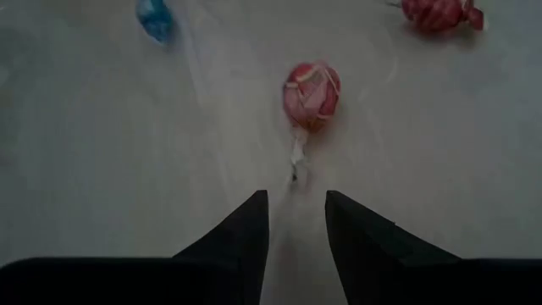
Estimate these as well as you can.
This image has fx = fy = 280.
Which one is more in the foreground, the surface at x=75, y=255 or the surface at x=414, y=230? The surface at x=414, y=230
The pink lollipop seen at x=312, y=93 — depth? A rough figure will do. Around 121mm
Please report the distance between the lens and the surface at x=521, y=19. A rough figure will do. Around 140mm
